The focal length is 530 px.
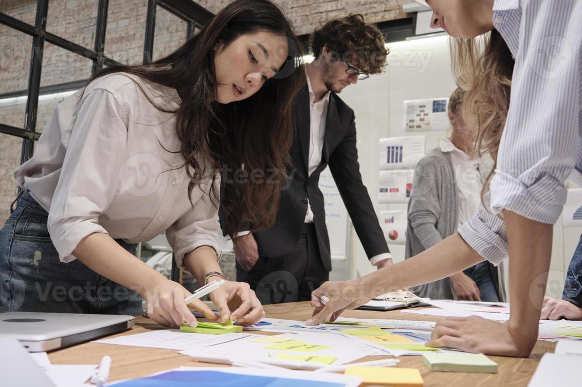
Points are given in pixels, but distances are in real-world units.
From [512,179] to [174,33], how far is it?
376 cm

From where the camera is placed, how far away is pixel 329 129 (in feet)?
8.12

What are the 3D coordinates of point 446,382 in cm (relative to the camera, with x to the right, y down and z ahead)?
(17, 21, 57)

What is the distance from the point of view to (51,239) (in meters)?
1.16

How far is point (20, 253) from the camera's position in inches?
48.4

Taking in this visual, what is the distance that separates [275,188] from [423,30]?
2.94 m

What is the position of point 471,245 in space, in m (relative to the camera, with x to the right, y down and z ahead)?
(0.37, 0.11, 1.08)

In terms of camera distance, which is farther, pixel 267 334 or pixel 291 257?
pixel 291 257

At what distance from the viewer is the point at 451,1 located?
106 centimetres

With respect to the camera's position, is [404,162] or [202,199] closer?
[202,199]

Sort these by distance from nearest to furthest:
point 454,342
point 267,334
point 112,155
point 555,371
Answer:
point 555,371, point 454,342, point 267,334, point 112,155

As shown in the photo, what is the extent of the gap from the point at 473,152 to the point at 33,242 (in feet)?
3.37

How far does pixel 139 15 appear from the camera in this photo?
3.72 m

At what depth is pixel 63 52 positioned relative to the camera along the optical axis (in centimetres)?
306

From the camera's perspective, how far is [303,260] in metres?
2.22

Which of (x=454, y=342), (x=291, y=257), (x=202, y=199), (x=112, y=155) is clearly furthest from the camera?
(x=291, y=257)

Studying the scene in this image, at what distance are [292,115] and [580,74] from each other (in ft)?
5.45

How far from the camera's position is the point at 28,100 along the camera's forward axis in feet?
9.41

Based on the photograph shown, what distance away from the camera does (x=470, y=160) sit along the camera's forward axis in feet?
9.24

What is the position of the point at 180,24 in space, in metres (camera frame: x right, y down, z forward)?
(-0.85, -1.30, 4.15)

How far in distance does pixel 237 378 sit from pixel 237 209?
3.58 feet

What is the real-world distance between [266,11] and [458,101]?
1574 millimetres

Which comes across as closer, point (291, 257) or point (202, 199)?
point (202, 199)
